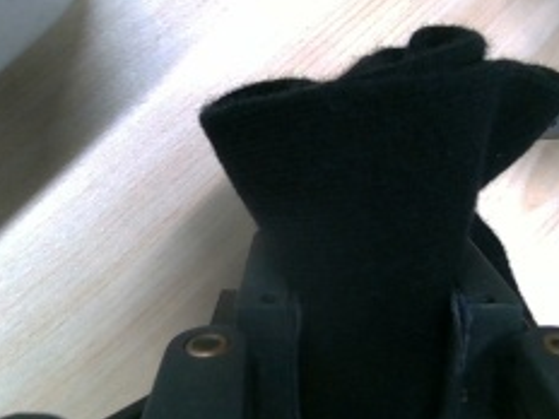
Compute the depth of the spot at (x=292, y=355) in camera coordinates. (Unit: inches) Digits only.

3.1

Which has the larger depth value, the spot at (x=410, y=22) or the spot at (x=326, y=347)?

spot at (x=410, y=22)

I'd like the distance from the camera to the spot at (x=145, y=388). (Unit: inches) Digits only.

5.4

Distance from the spot at (x=326, y=347) to the spot at (x=145, y=388) (inches)? Digits only.

2.9

depth from camera for the spot at (x=451, y=225)
(Unit: inches) Digits only.

2.9

Not the pixel distance, the real one: how far is the spot at (x=478, y=109) from the spot at (x=292, y=355) (inches)? Digits only.

1.7

